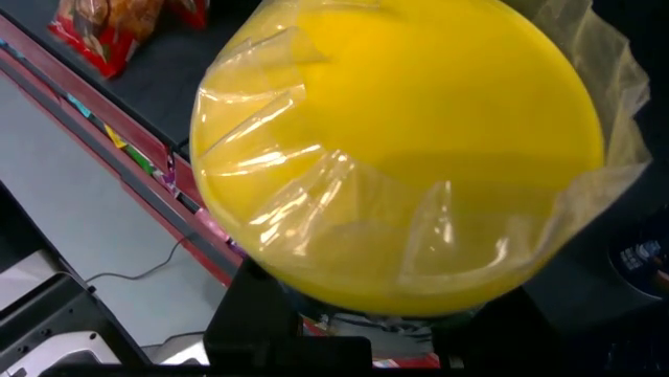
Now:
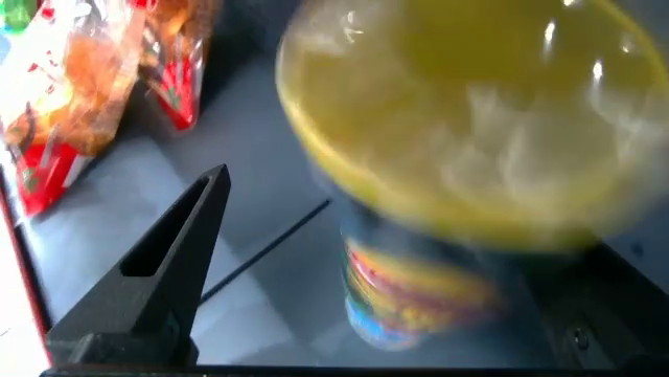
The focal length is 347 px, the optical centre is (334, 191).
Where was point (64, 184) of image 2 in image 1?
[126, 59]
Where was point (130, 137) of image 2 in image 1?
[161, 33]
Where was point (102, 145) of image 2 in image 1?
[145, 36]
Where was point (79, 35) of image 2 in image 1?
out of view
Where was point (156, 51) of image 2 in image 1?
out of view
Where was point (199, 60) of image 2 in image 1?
out of view
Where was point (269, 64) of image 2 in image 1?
out of view
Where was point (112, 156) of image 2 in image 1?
[152, 44]
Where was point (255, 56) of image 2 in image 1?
out of view
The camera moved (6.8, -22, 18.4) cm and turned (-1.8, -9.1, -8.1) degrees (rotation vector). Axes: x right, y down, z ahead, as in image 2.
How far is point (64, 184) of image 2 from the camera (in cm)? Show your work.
Same point in image 1: (126, 59)
Lens distortion: small
With the camera's turn undone = (126, 59) rotated by (1.8, 9.1, 8.1) degrees = (212, 34)
Parallax in y = 34 - 184 = -150 px
Pixels from centre = 34 - 191 = -157 px
Depth = (focal length * move down - pixels from centre * move ahead) / parallax = (347 * (-22) - (-157) * 18.4) / (-150) = (-7634 - (-2888.8)) / (-150) = -4745.2 / (-150) = 31.6 cm
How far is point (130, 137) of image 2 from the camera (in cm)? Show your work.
Same point in image 1: (161, 33)
Lens distortion: small
With the camera's turn undone = (161, 33) rotated by (1.8, 9.1, 8.1) degrees = (246, 11)
Parallax in y = 11 - 137 = -126 px
Pixels from centre = 11 - 191 = -180 px
Depth = (focal length * move down - pixels from centre * move ahead) / parallax = (347 * (-22) - (-180) * 18.4) / (-126) = (-7634 - (-3312)) / (-126) = -4322 / (-126) = 34.3 cm
